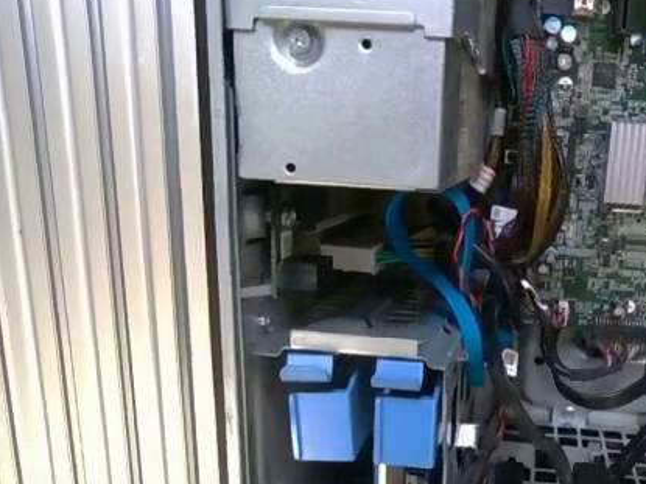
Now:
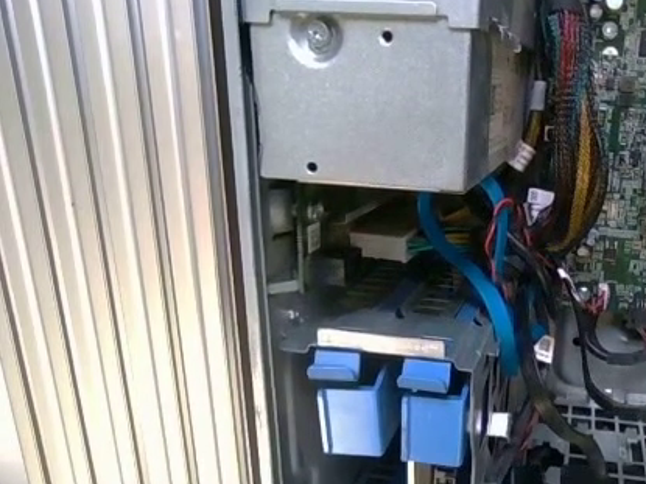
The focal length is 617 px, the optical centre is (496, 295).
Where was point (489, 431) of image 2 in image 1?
[458, 441]
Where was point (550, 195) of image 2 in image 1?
[512, 212]
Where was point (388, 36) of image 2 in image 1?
[367, 44]
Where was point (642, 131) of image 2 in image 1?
[596, 155]
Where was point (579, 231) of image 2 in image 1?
[542, 243]
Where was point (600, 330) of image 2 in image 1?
[560, 348]
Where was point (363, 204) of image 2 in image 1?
[333, 215]
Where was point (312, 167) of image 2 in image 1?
[290, 167]
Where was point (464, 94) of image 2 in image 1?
[439, 97]
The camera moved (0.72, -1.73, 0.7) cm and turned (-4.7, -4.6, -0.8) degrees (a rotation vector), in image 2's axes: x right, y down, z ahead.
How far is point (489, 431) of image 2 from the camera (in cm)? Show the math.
Same point in image 1: (458, 441)
Lens distortion: small
With the camera's turn undone = (458, 441) rotated by (4.7, 4.6, 0.8) degrees = (506, 388)
Parallax in y = 388 - 431 = -43 px
Pixels from centre = 388 - 295 = 93 px
Depth = (focal length * move down - pixels from centre * move ahead) / parallax = (617 * (-1.73) - 93 * 0.7) / (-43) = (-1067.41 - 65.1) / (-43) = -1132.51 / (-43) = 26.3 cm
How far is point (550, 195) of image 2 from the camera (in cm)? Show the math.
Same point in image 1: (512, 212)
Lens distortion: small
With the camera's turn undone = (512, 212) rotated by (4.7, 4.6, 0.8) degrees = (564, 160)
Parallax in y = 160 - 195 = -35 px
Pixels from centre = 160 - 295 = -135 px
Depth = (focal length * move down - pixels from centre * move ahead) / parallax = (617 * (-1.73) - (-135) * 0.7) / (-35) = (-1067.41 - (-94.5)) / (-35) = -972.91 / (-35) = 27.8 cm
